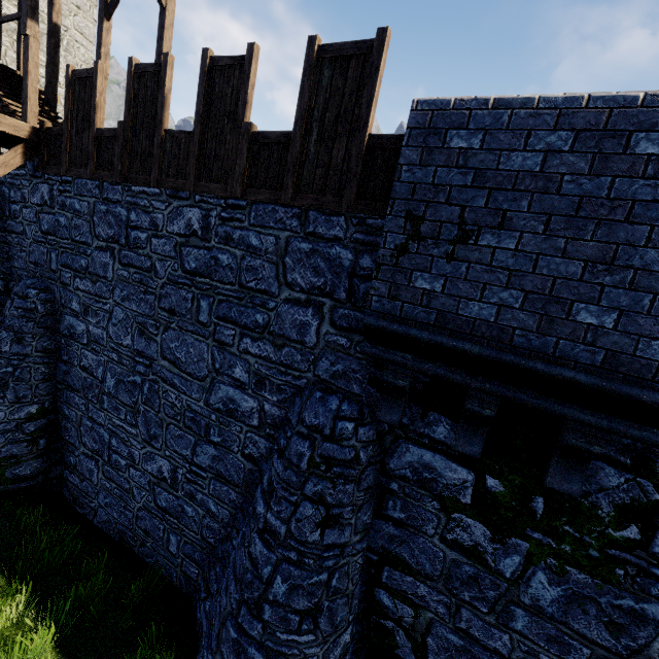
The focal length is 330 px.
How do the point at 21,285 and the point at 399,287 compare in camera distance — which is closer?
the point at 399,287

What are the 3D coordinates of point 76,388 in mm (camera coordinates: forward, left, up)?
(7988, 6129, -1435)

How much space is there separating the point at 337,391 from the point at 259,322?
1.70m

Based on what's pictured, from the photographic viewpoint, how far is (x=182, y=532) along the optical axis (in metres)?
6.71

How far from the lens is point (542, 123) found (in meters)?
3.14

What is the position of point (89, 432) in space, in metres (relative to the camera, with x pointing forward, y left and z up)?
(7.92, 5.78, -2.49)

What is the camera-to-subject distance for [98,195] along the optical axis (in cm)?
698

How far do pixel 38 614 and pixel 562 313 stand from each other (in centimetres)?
909

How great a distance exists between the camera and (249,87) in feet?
16.4

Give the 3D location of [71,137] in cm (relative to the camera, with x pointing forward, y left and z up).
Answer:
(715, 560, 417)

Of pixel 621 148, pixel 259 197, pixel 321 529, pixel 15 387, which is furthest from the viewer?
pixel 15 387

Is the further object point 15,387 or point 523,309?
point 15,387

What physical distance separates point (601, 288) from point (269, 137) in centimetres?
465

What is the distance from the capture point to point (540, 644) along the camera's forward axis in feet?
13.0

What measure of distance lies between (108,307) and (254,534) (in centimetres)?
564

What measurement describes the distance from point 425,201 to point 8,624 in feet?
29.2

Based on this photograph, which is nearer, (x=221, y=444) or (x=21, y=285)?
(x=221, y=444)

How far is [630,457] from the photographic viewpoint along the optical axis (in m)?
3.43

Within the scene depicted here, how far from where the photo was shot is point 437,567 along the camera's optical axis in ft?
14.6

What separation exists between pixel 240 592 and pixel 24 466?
7114 mm

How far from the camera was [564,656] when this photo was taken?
3859 mm

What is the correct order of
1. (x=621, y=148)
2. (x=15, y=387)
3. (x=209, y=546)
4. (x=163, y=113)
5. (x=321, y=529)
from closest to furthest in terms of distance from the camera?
1. (x=621, y=148)
2. (x=321, y=529)
3. (x=163, y=113)
4. (x=209, y=546)
5. (x=15, y=387)

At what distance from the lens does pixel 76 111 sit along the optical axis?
6988 millimetres
